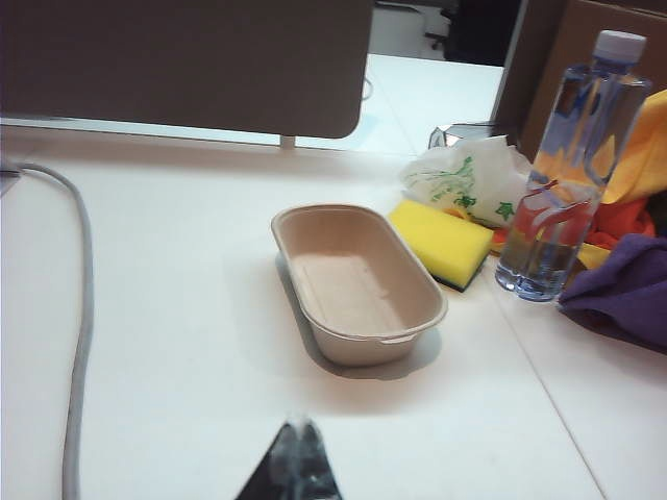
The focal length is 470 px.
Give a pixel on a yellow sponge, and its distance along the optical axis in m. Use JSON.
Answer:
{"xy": [443, 243], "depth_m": 0.457}

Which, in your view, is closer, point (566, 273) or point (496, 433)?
point (496, 433)

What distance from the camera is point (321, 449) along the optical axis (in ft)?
0.968

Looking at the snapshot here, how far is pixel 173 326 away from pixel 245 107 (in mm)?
381

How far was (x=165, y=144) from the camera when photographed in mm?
669

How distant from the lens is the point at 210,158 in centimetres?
64.4

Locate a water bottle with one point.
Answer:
(559, 177)

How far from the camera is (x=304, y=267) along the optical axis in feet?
1.493

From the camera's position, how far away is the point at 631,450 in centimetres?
31.8

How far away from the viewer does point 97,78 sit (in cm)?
61.9

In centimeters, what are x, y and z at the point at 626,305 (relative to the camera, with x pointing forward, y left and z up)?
(39.7, -24.0, -4.8)

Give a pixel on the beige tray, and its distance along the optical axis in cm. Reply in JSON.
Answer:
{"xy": [354, 282], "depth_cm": 44.2}

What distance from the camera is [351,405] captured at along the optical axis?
32.5 cm

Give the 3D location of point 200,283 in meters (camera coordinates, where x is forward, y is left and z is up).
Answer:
(0.419, 0.123, -0.031)

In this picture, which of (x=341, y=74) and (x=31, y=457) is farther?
(x=341, y=74)

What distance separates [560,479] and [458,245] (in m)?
0.217

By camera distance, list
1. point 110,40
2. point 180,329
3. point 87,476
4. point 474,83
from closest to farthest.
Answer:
1. point 87,476
2. point 180,329
3. point 110,40
4. point 474,83

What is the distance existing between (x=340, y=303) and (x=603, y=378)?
217 mm

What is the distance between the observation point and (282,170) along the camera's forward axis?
0.637m

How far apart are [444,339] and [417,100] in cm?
72.9
